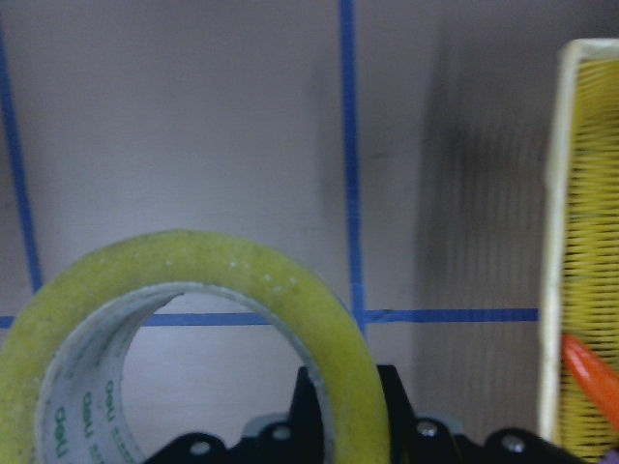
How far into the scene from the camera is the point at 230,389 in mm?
348

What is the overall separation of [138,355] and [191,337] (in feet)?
0.149

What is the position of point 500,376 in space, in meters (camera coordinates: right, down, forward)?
(0.141, 0.106, 0.333)

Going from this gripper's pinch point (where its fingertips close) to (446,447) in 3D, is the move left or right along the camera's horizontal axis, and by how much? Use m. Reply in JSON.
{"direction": "right", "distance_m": 0.020}

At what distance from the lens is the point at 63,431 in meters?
0.130

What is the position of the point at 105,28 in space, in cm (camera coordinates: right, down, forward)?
(-13.7, -13.8, 30.0)

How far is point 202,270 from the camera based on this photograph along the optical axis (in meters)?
0.121

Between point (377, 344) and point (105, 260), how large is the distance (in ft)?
0.816

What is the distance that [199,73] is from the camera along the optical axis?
0.303 metres

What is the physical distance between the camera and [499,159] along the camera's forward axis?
0.303m

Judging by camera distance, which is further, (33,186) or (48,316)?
(33,186)

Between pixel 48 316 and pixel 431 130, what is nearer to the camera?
pixel 48 316

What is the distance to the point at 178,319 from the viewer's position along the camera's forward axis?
1.110ft

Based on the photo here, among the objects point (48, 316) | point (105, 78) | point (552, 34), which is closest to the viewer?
point (48, 316)

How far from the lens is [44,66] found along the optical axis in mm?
307

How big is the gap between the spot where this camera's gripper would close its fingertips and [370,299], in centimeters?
17.0

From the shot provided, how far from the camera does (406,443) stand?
110mm

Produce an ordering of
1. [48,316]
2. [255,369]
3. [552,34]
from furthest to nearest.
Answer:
[255,369], [552,34], [48,316]

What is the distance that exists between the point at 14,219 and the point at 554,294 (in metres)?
0.367

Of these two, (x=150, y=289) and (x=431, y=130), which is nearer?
(x=150, y=289)

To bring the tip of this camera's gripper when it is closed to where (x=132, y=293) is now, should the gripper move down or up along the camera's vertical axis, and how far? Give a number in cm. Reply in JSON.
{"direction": "up", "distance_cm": 4.2}

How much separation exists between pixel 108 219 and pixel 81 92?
0.090m

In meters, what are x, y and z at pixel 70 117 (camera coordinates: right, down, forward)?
(-0.168, -0.081, 0.313)

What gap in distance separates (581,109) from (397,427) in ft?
0.811

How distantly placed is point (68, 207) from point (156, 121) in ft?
0.303

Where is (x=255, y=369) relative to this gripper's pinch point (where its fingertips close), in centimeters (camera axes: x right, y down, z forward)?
(-5.4, 4.7, 18.3)

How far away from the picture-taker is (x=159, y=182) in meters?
0.318
